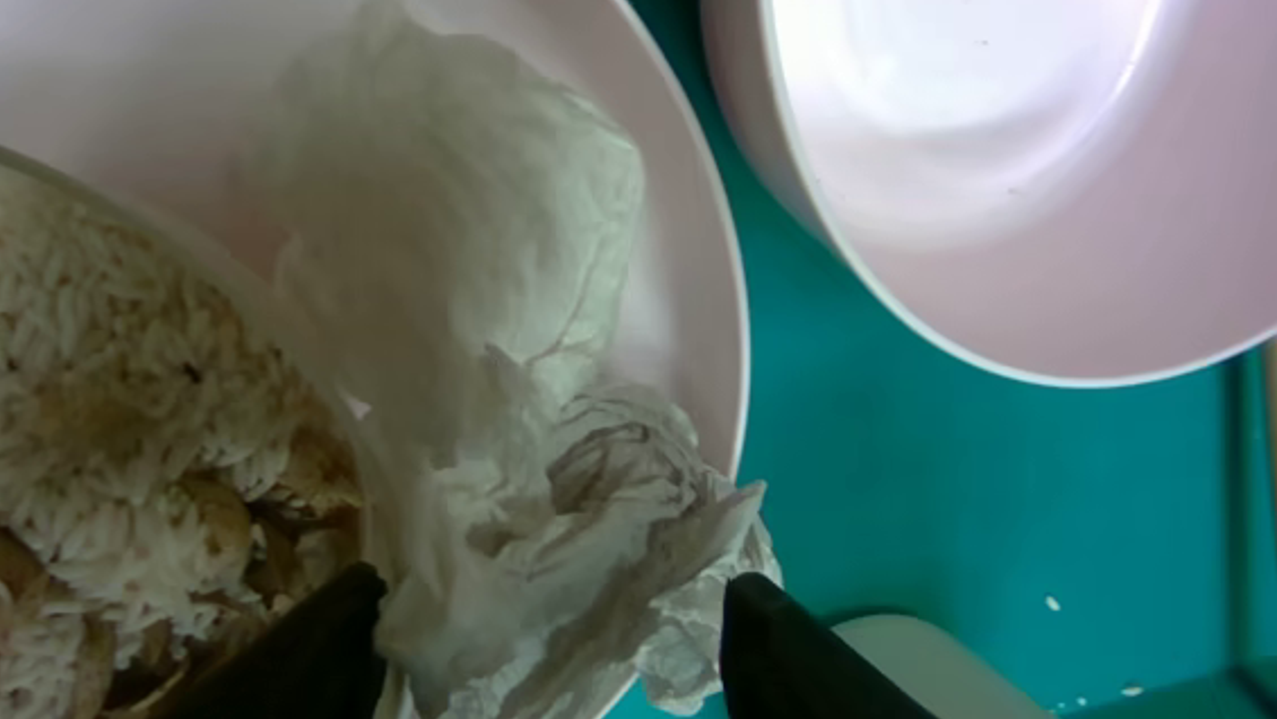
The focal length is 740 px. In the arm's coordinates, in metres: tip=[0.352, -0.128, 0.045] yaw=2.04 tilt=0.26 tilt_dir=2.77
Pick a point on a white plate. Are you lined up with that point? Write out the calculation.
White plate: pixel (91, 46)
Where the gripper would land: (550, 600)
Error right in the picture ≈ -0.059 m
Error up in the picture ≈ 0.069 m
Picture right, in the arm's axes = (cos(yaw), sin(yaw)) = (cos(2.04), sin(2.04)) = (-0.452, 0.892)
Picture up, in the arm's axes = (-sin(yaw), cos(yaw)) = (-0.892, -0.452)
Move = error right · picture right + error up · picture up = -0.059 · (-0.452, 0.892) + 0.069 · (-0.892, -0.452) = (-0.035, -0.084) m
Goal = tip + move = (0.352, -0.128) + (-0.035, -0.084) = (0.317, -0.212) m
Length of the move = √((-0.035)² + (-0.084)²) = 0.091 m
Lined up (within 0.02 m)? 0.091 ≥ 0.02, so no
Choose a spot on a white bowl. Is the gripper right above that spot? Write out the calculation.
White bowl: pixel (995, 89)
Where the gripper would land: (550, 600)
Error right in the picture ≈ 0.092 m
Error up in the picture ≈ 0.067 m
Picture right, in the arm's axes = (cos(yaw), sin(yaw)) = (cos(2.04), sin(2.04)) = (-0.452, 0.892)
Picture up, in the arm's axes = (-sin(yaw), cos(yaw)) = (-0.892, -0.452)
Move = error right · picture right + error up · picture up = 0.092 · (-0.452, 0.892) + 0.067 · (-0.892, -0.452) = (-0.101, 0.052) m
Goal = tip + move = (0.352, -0.128) + (-0.101, 0.052) = (0.251, -0.076) m
Length of the move = √((-0.101)² + 0.052²) = 0.114 m
Lined up (within 0.02 m)? 0.114 ≥ 0.02, so no
